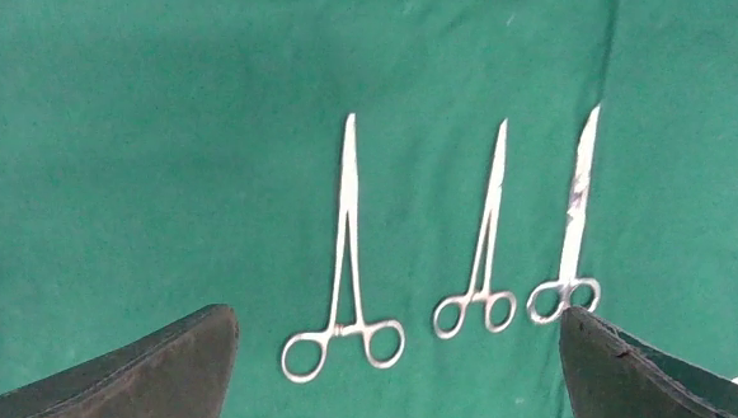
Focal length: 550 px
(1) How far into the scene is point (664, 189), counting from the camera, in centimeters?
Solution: 35.4cm
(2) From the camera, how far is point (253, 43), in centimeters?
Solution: 24.4cm
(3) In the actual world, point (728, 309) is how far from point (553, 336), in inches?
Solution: 7.0in
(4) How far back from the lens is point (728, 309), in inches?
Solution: 16.3in
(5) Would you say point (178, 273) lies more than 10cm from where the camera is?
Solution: yes
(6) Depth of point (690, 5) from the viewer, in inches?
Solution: 12.6in
